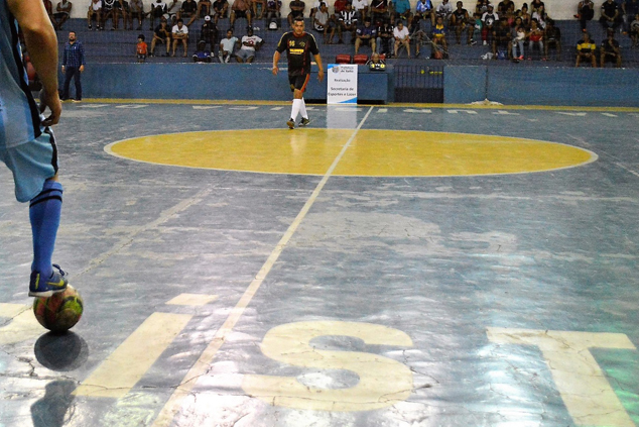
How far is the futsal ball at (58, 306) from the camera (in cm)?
393.8
